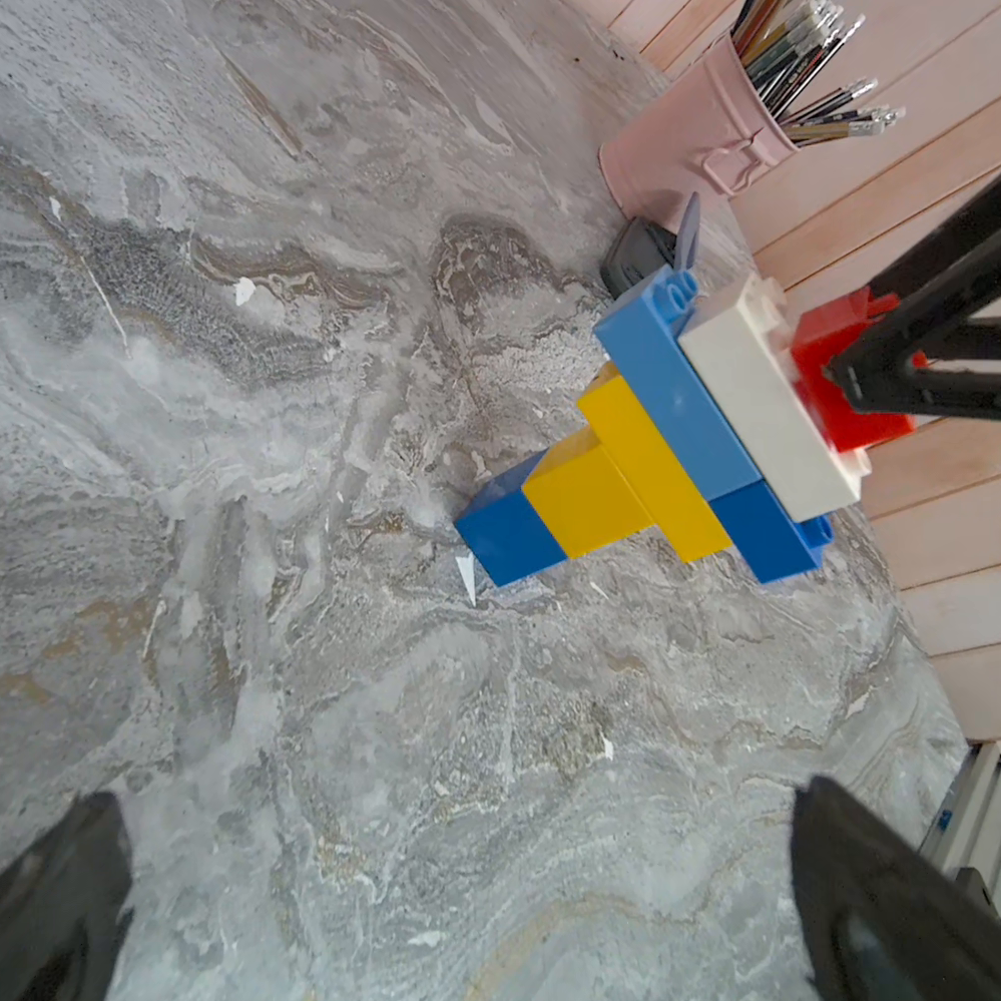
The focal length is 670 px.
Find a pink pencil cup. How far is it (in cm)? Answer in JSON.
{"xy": [701, 145], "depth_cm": 46.1}
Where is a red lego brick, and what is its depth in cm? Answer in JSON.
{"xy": [829, 325], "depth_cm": 18.3}
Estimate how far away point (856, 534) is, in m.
0.58
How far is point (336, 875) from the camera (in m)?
0.19
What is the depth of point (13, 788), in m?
0.15
